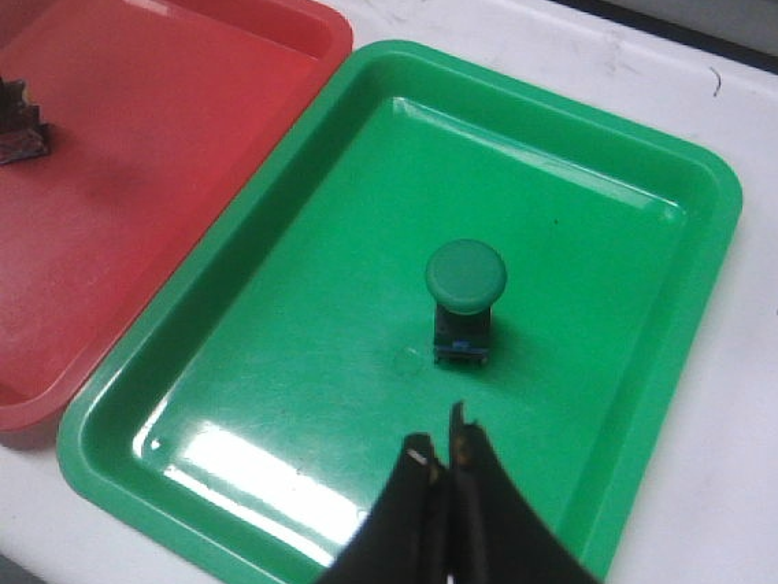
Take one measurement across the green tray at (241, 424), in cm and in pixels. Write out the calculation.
True span ≈ 26.2 cm
Edges: (182, 264), (653, 439)
Apparent span = sqrt((653 - 182)^2 + (439 - 264)^2) = 502 px
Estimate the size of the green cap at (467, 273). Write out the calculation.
True span ≈ 3.7 cm
Edges: (438, 303), (492, 249)
Apparent span = sqrt((492 - 438)^2 + (303 - 249)^2) = 76 px
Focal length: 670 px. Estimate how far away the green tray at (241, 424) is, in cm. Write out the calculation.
Distance = focal length * true span / apparent span = 670 * 26.2 / 502 = 35.0 cm
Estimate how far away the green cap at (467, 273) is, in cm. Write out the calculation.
Distance = focal length * true span / apparent span = 670 * 3.7 / 76 = 32.6 cm
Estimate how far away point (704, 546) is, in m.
0.327
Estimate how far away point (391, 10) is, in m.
0.507
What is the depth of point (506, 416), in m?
0.356
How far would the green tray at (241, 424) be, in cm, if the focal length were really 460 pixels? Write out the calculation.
Distance = focal length * true span / apparent span = 460 * 26.2 / 502 = 24.0 cm
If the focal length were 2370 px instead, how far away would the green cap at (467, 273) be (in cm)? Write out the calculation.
Distance = focal length * true span / apparent span = 2370 * 3.7 / 76 = 115.4 cm
